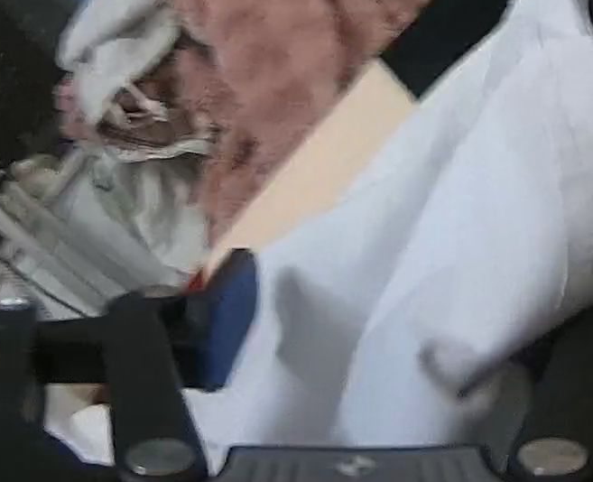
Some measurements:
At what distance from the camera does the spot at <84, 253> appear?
around 1267 millimetres

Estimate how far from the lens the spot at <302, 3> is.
around 726 millimetres

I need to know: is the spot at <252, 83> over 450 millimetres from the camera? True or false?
true

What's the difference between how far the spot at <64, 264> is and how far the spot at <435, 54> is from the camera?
around 946 millimetres

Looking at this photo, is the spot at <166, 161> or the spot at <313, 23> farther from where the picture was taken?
the spot at <166, 161>

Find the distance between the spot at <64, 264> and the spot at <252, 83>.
around 608 millimetres

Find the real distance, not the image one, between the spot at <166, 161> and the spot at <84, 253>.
around 425 millimetres

